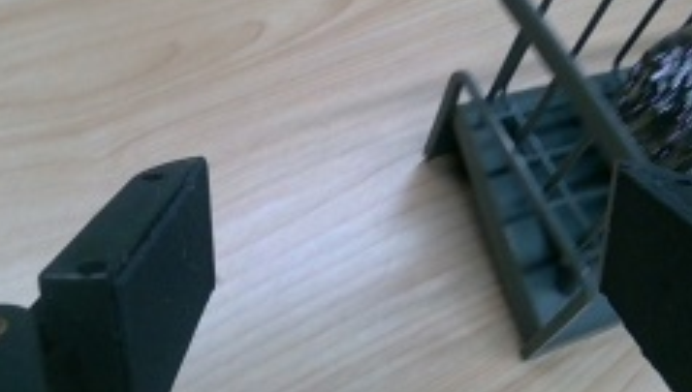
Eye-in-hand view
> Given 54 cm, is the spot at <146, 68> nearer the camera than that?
Yep.
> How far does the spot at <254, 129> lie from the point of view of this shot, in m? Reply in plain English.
From the viewpoint of this photo, the spot at <254, 129> is 0.269 m away.
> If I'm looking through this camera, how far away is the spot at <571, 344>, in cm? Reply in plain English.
The estimated depth of the spot at <571, 344> from the camera is 23.9 cm.
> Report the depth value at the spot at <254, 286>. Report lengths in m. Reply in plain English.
The spot at <254, 286> sits 0.234 m from the camera.
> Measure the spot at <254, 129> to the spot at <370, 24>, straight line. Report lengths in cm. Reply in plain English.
The segment joining the spot at <254, 129> and the spot at <370, 24> has a length of 8.8 cm.
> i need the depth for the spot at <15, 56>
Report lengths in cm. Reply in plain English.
The spot at <15, 56> sits 27.0 cm from the camera.
